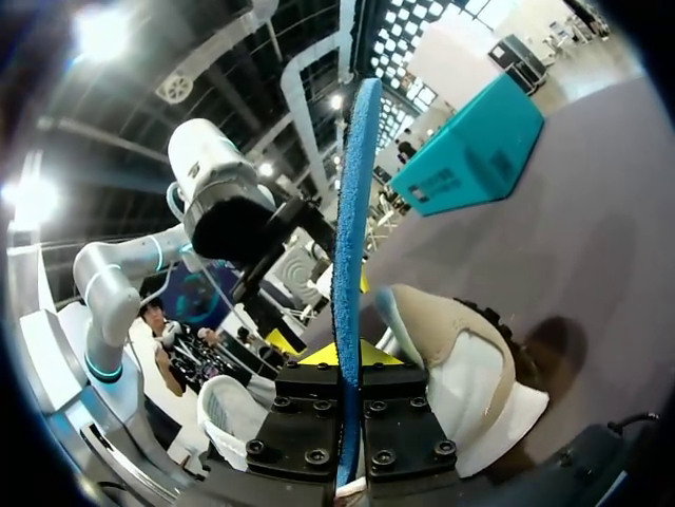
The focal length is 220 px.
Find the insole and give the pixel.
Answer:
[353, 232]

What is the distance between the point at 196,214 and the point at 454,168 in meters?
0.372

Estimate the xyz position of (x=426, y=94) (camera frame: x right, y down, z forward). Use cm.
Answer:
(217.6, -484.0, 492.2)

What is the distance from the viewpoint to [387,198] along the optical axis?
14.977 ft

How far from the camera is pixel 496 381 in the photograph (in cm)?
7.7

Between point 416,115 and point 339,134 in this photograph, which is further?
point 339,134

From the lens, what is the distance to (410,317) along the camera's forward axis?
9.9 cm

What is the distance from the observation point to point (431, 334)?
93 mm

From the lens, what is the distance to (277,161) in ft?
22.469

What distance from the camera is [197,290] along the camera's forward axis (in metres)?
1.545

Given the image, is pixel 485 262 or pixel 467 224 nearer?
pixel 485 262

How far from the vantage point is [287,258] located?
10.219 ft

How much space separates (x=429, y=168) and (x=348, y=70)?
761.5 cm

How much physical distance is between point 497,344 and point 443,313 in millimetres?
33

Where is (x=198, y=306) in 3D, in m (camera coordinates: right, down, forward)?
(-1.304, 0.399, 1.531)

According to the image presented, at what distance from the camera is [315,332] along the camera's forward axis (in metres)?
0.694

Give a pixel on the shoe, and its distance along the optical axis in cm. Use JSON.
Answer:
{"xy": [464, 370], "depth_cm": 8.2}

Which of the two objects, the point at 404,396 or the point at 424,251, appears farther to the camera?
the point at 424,251

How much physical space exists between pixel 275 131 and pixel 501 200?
23.716ft
